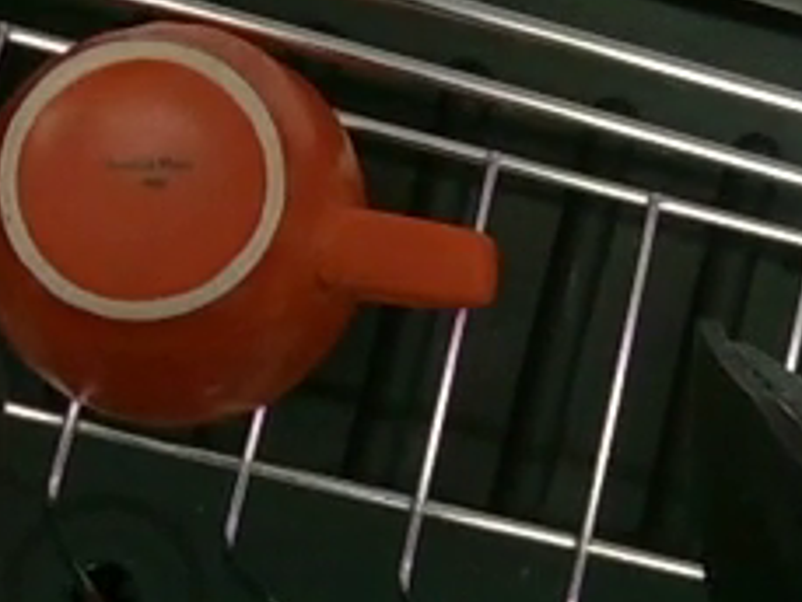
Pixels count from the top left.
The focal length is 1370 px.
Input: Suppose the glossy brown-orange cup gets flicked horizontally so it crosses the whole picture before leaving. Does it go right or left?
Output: right
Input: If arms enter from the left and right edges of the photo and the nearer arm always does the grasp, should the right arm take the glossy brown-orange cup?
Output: no
